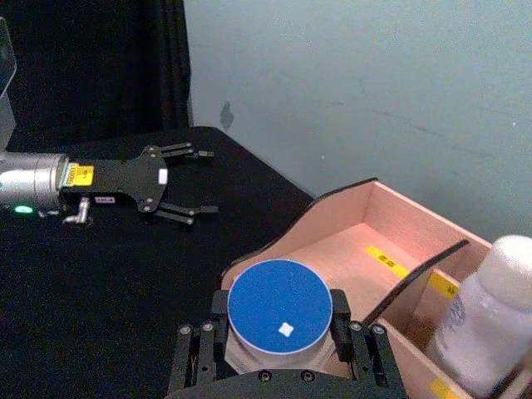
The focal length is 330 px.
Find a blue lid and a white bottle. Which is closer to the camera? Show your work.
Blue lid: at (279, 307), depth ≈ 14.6 cm
White bottle: at (483, 337), depth ≈ 18.7 cm
Depths: 14.6 < 18.7
Closer: blue lid
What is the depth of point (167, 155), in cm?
35.9
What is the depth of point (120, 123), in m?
0.860
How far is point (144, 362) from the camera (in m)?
0.306
